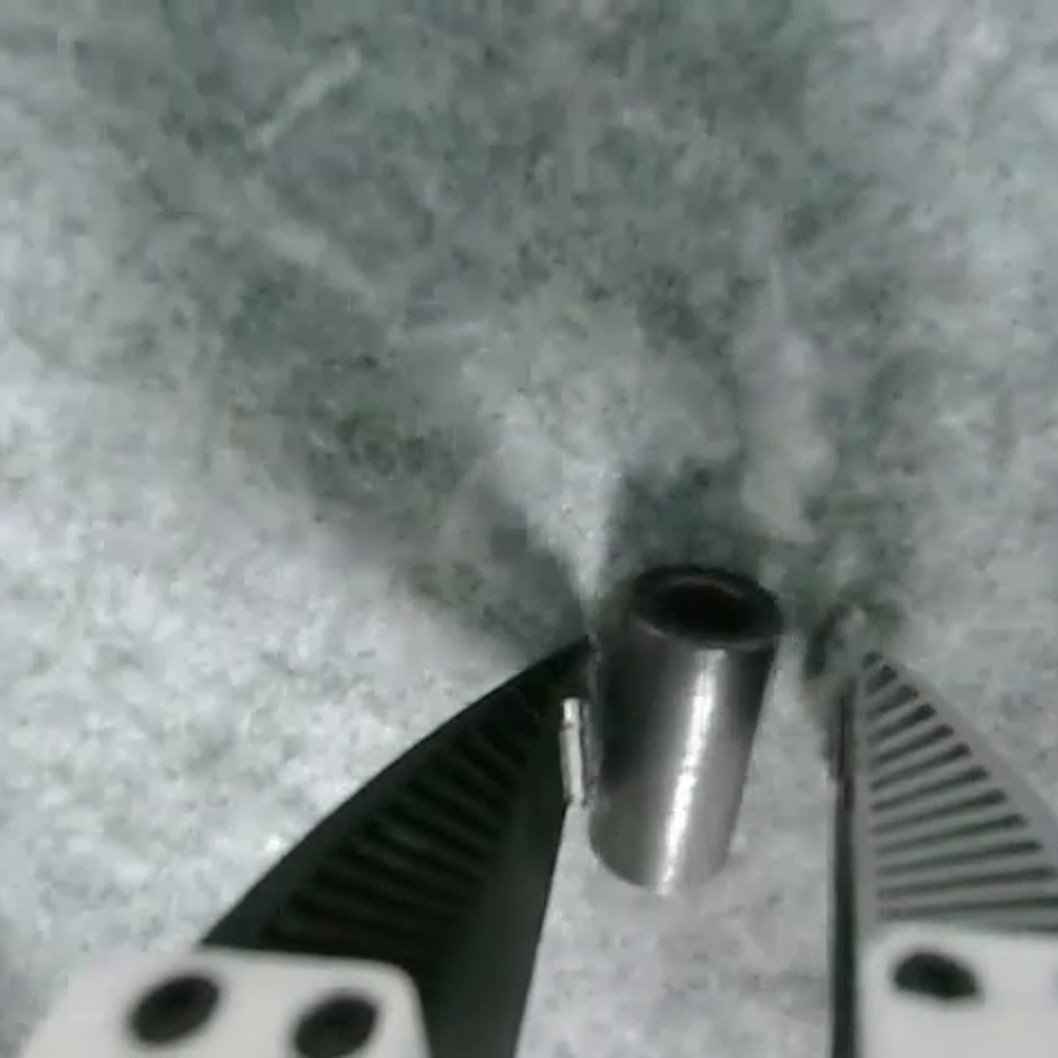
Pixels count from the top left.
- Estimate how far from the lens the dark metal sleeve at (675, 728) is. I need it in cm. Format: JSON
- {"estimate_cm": 10.9}
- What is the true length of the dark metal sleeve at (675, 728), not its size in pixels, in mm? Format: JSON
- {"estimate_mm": 39}
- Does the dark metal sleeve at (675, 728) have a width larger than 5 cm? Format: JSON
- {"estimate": false}
